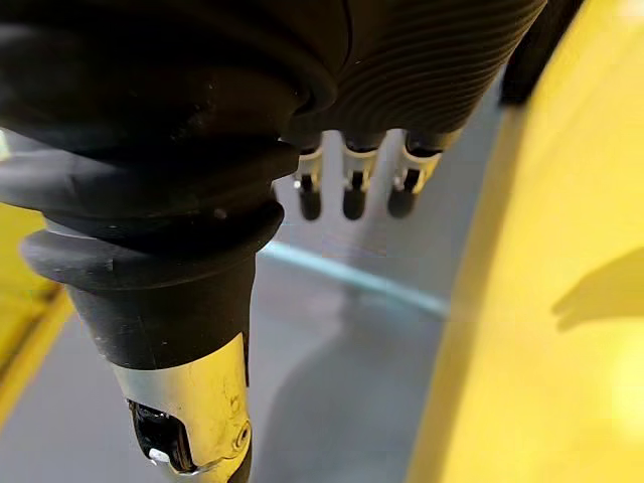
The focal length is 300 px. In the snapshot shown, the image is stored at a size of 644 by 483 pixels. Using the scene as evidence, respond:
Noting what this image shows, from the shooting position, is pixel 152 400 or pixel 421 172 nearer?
pixel 152 400

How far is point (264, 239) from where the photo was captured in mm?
66

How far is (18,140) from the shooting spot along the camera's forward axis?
0.048m

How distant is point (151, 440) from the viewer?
0.076m

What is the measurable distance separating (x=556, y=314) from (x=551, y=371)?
26mm

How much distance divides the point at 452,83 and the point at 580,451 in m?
0.115

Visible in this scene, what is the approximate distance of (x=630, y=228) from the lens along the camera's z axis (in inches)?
4.31

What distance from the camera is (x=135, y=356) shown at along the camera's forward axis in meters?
0.066

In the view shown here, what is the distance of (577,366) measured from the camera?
109 millimetres

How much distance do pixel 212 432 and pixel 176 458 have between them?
0.035ft

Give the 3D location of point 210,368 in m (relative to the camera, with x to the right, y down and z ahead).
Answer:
(-0.026, 0.028, 0.073)

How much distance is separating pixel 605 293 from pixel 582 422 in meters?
0.046

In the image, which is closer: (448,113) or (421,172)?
(448,113)

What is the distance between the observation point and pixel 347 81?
0.070 m

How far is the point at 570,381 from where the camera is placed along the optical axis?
109 millimetres

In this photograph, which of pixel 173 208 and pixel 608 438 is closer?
pixel 173 208

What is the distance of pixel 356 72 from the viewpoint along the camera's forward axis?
6.8 cm

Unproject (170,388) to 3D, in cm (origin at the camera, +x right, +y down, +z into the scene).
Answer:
(-3.4, 3.2, 7.1)

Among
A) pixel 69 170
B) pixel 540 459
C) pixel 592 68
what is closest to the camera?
pixel 69 170

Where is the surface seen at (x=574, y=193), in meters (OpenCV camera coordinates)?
(0.130, -0.030, 0.154)

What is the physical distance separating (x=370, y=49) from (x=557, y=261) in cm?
14.2

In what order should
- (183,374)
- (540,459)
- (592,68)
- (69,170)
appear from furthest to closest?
(592,68) → (540,459) → (183,374) → (69,170)
